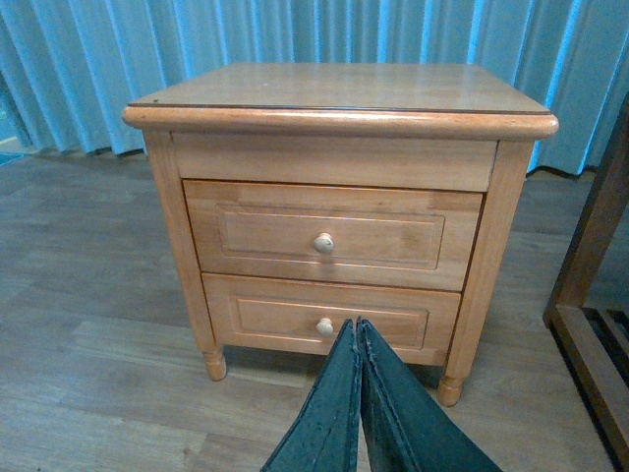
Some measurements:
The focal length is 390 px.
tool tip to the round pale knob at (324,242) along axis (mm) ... 358
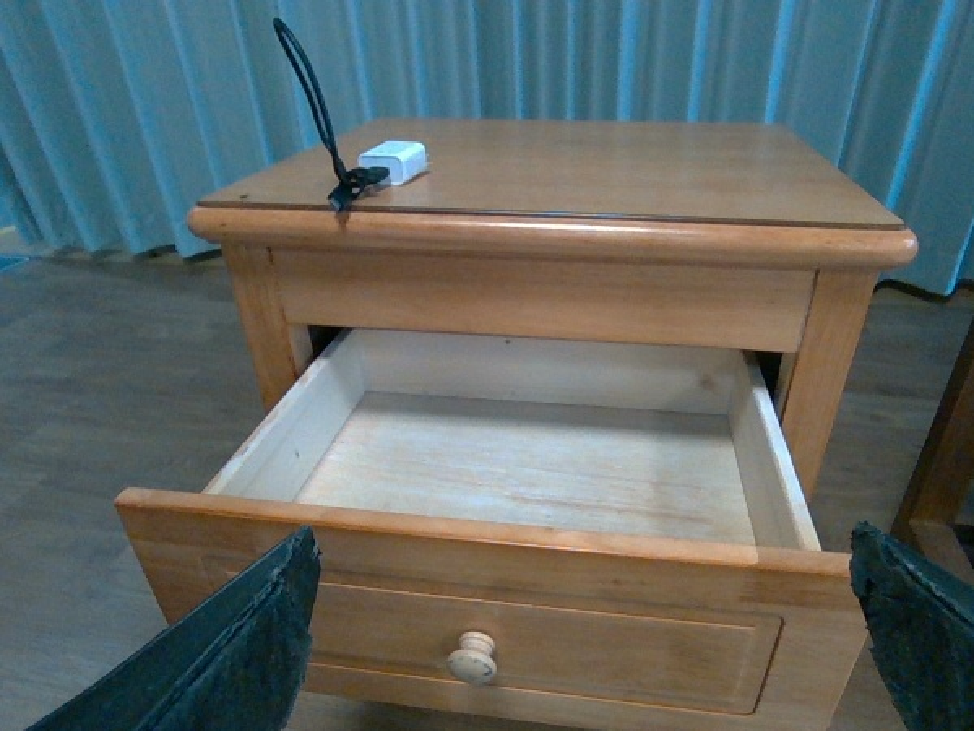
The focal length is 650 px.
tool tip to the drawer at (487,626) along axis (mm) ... 151
